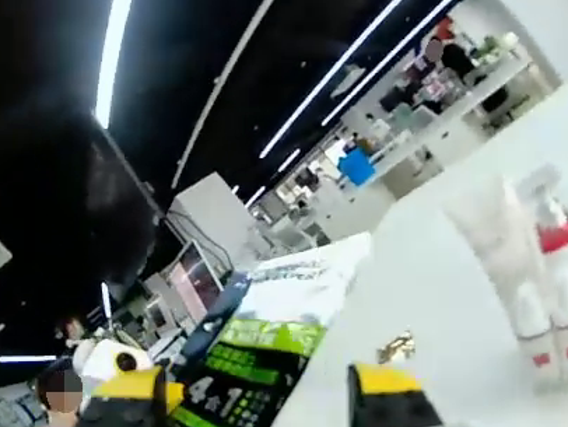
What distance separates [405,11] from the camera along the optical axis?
4149mm

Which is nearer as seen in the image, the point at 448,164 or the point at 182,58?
the point at 448,164

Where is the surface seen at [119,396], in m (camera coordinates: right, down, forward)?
(-0.052, 0.059, 0.070)

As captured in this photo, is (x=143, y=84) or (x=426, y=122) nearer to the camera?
(x=143, y=84)

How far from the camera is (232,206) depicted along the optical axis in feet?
17.148

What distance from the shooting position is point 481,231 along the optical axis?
0.640ft

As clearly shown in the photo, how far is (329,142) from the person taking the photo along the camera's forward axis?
228.30 inches

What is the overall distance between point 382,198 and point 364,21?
300.4 cm

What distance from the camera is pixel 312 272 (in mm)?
159

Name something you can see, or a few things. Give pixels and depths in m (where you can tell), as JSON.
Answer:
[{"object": "gold packet", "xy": [395, 349], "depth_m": 0.393}, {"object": "spray bottle", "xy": [556, 272]}, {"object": "green printed card", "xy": [245, 388], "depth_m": 0.119}, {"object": "tube", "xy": [497, 255], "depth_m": 0.191}]

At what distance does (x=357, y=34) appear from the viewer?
4017 millimetres

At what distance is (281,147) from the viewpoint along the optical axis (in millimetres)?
5930

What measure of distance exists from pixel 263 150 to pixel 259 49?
2464 mm

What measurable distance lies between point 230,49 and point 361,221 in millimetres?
2300

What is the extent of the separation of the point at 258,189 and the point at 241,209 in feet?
3.498

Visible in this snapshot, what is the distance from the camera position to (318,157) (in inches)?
227.01

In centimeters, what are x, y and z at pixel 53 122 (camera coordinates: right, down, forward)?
(-185.0, -80.8, 177.2)

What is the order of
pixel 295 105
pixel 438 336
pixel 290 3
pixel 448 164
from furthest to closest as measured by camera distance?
pixel 295 105 → pixel 290 3 → pixel 448 164 → pixel 438 336
